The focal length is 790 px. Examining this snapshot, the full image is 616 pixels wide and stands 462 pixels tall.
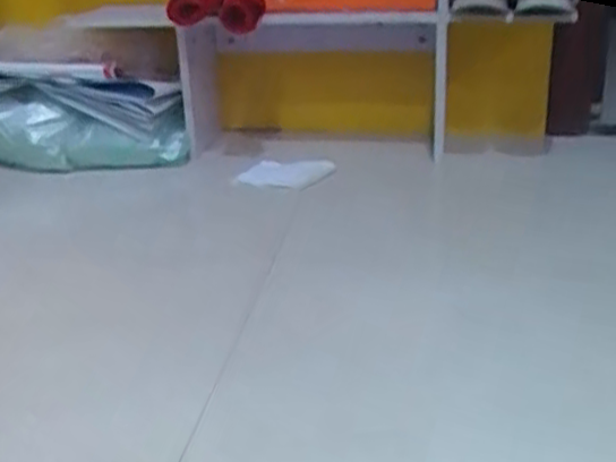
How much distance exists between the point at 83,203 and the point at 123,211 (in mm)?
90

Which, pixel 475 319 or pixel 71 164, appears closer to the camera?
pixel 475 319

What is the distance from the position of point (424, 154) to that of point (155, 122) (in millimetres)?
710

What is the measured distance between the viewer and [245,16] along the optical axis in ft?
4.801

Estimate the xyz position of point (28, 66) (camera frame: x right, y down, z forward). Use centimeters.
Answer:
(-56.0, -33.1, 156.9)

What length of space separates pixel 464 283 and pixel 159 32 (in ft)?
2.851

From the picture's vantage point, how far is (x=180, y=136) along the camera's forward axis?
1.572 metres

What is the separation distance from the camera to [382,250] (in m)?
1.179

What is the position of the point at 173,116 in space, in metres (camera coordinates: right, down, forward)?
(-0.274, -0.234, 1.601)

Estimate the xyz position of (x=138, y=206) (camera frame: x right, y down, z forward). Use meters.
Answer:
(-0.332, -0.048, 1.538)

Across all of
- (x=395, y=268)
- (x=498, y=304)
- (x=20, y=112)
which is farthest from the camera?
(x=20, y=112)

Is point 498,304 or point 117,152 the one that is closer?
point 498,304

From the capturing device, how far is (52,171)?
1568 millimetres

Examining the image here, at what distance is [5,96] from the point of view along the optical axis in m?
1.555

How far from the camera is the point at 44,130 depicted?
60.73 inches

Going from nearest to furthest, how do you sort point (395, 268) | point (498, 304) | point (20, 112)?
point (498, 304), point (395, 268), point (20, 112)

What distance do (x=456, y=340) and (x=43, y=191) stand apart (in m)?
0.962

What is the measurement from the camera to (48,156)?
5.036 ft

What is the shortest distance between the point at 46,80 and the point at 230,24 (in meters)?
0.394

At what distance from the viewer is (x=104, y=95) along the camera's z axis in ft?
5.132

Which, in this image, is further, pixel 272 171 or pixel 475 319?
pixel 272 171

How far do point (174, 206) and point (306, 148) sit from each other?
342 millimetres

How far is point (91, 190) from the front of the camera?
5.132ft
